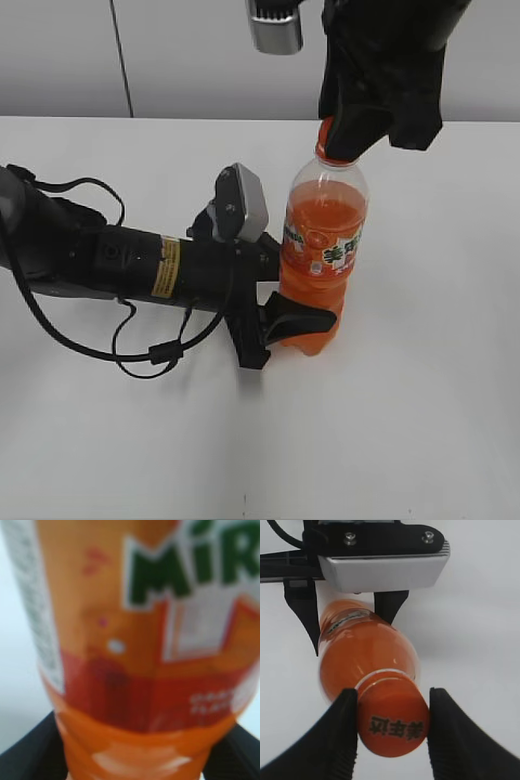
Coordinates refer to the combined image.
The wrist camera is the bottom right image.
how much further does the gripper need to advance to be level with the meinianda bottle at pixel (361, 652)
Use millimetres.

Roughly 28 millimetres ahead of the tips.

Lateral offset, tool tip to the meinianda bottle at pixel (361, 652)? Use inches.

Just about 0.6 inches left.

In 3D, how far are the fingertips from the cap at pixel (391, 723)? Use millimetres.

14 millimetres in a straight line.

